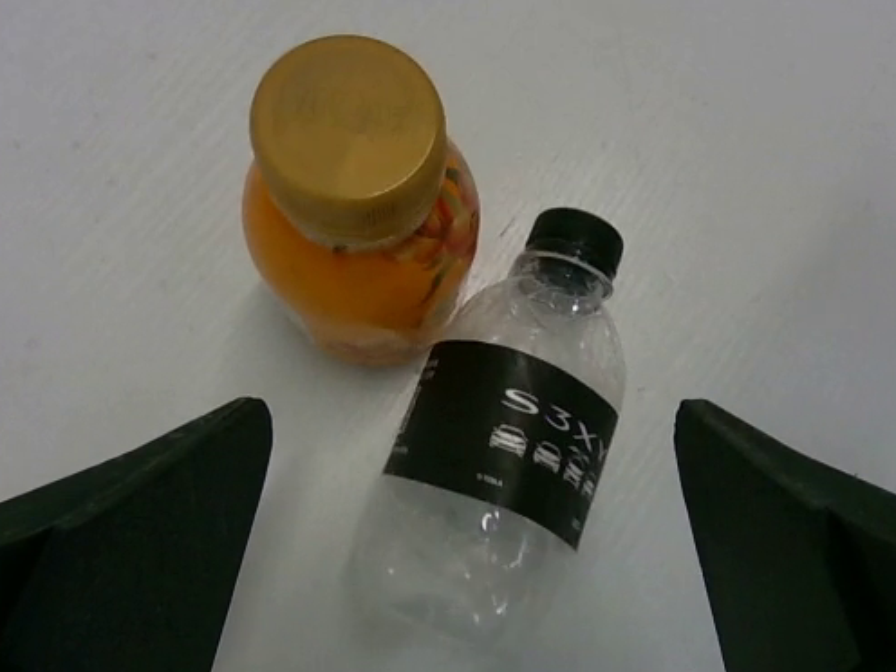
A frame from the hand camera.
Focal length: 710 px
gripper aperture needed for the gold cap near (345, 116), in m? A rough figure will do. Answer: 0.04
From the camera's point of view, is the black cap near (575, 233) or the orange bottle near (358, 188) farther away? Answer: black cap
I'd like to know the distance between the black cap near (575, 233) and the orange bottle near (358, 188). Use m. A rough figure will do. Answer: 0.10
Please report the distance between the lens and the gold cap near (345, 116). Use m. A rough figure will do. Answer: 0.14
